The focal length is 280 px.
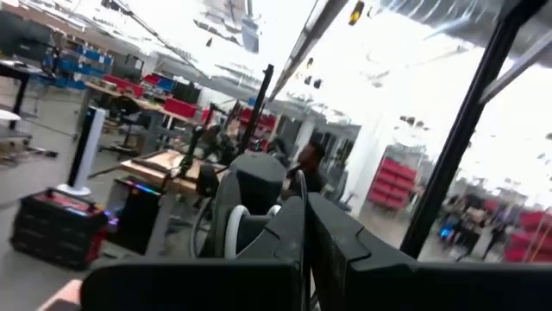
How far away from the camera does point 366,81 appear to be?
5087mm

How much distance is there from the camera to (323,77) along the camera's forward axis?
5164 mm

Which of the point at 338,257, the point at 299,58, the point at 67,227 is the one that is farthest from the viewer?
the point at 299,58

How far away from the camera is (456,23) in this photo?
238.0cm

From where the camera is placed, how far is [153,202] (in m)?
2.295

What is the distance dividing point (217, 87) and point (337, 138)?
8.061 feet

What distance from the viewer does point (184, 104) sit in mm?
4770

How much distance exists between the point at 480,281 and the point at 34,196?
2.494 meters

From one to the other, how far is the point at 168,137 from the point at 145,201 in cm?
254.6

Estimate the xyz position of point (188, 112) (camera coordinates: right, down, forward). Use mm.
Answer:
(-1525, -770, 4766)

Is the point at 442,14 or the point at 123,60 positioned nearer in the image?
the point at 442,14

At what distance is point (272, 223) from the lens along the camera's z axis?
0.078 m

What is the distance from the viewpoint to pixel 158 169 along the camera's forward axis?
2.165m

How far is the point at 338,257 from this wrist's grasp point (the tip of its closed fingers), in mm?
45

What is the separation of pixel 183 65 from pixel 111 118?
1.587 m

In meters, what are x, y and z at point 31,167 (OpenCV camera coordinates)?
(-2.876, 0.109, 3.223)

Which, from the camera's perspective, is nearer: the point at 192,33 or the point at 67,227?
the point at 67,227

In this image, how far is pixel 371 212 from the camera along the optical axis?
16.699 ft

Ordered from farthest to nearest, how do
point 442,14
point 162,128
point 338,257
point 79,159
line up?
point 162,128
point 79,159
point 442,14
point 338,257

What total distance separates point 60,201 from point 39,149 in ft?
7.895

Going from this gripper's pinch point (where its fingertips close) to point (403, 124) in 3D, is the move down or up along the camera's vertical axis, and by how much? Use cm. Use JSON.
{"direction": "up", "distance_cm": 60.3}

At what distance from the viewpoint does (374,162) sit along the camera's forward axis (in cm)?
498.4

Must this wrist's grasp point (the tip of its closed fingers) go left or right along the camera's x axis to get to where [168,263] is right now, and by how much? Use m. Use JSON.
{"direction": "left", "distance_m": 0.024}

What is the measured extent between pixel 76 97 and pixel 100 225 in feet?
16.163

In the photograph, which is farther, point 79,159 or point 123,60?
point 123,60

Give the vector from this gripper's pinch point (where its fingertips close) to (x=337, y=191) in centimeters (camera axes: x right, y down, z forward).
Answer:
(110.0, 60.1, 506.7)

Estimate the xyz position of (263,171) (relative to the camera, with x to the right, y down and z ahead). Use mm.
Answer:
(-15, 14, 296)
